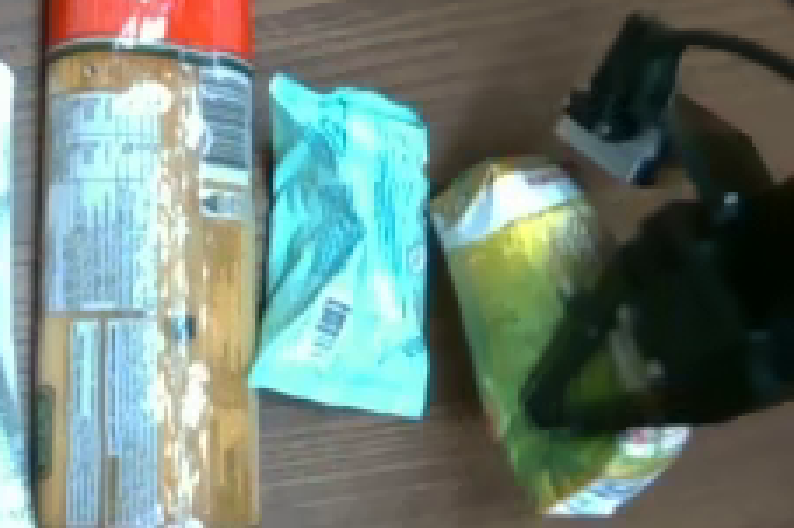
The green packet seen at (348, 250) measures 0.062 meters across.
Measured along its longest side, the green packet seen at (348, 250) is about 0.122 meters.
